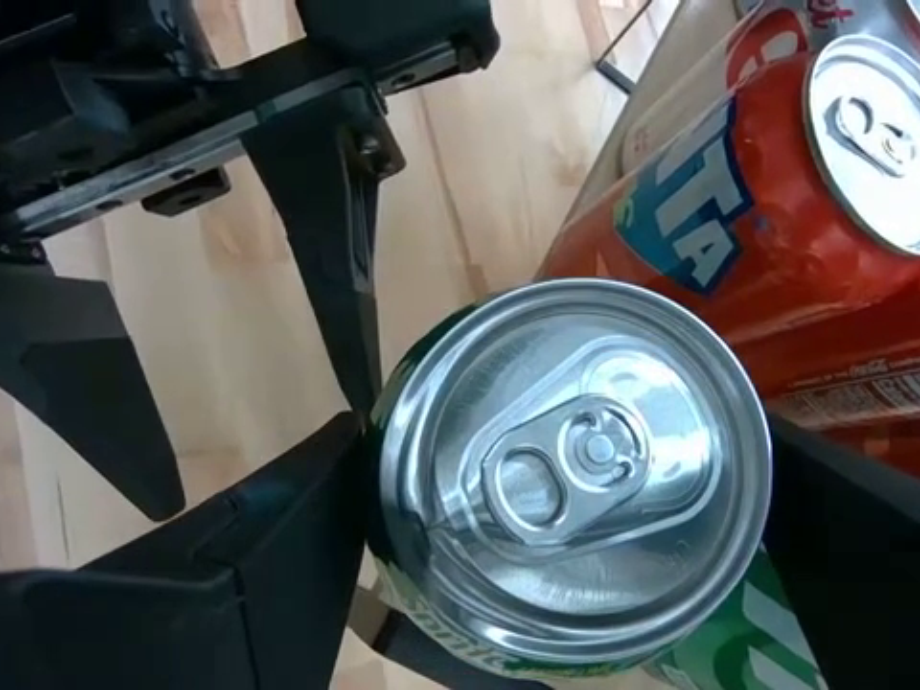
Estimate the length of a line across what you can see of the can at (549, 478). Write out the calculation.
Actual size: about 5.6 cm
Edge pixels: (380, 478), (769, 478)
Apparent size = 769 - 380 = 389 px
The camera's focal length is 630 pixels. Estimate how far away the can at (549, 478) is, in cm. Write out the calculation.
Depth = focal length * actual size / apparent size = 630 * 5.6 / 389 = 9.1 cm
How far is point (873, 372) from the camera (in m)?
0.182
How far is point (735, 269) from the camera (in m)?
0.150
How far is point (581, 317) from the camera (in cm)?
9.5
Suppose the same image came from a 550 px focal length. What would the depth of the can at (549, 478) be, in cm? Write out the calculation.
Depth = focal length * actual size / apparent size = 550 * 5.6 / 389 = 7.9 cm
